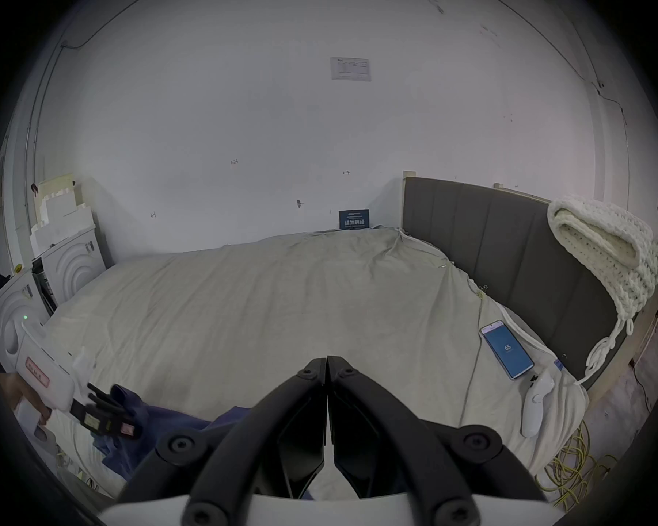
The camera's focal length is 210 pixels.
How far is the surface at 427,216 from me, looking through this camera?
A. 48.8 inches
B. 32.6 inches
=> B. 32.6 inches
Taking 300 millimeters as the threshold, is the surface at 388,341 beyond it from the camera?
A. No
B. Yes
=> B. Yes
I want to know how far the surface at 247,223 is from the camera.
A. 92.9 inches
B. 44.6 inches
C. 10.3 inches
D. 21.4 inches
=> B. 44.6 inches
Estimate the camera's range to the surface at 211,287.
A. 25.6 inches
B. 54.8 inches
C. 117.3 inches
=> A. 25.6 inches
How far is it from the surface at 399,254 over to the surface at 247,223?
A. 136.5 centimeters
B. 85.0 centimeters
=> B. 85.0 centimeters
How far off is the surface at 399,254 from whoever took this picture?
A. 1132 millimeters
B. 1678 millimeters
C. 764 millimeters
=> C. 764 millimeters
